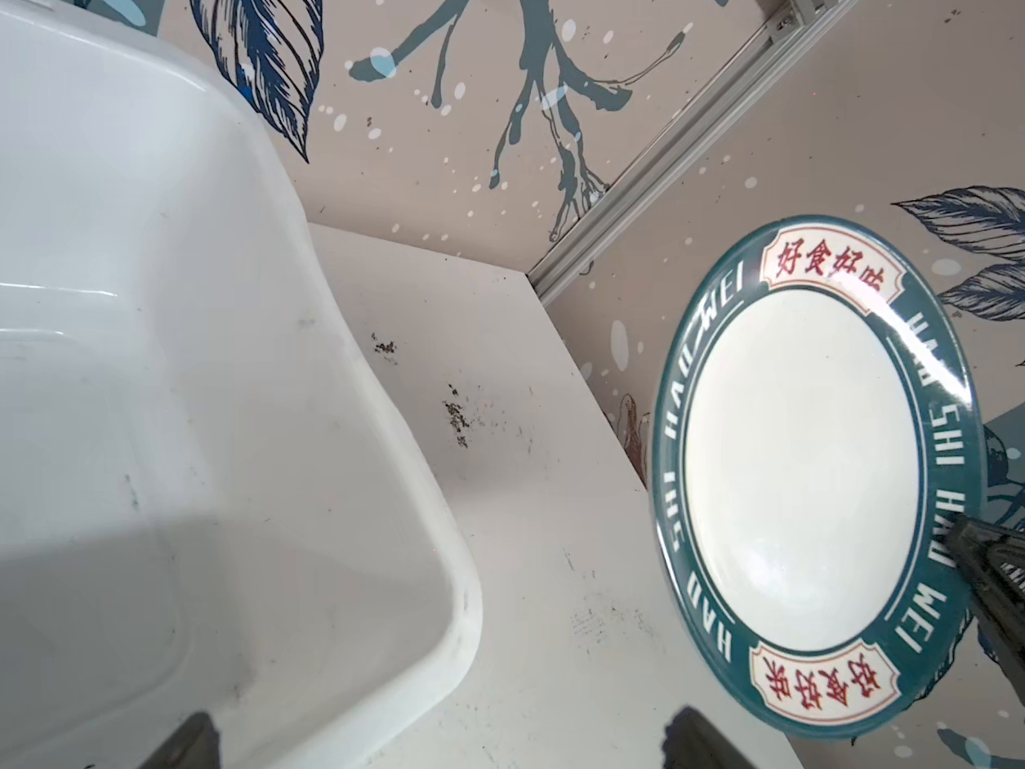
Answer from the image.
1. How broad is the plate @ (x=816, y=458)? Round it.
roughly 14cm
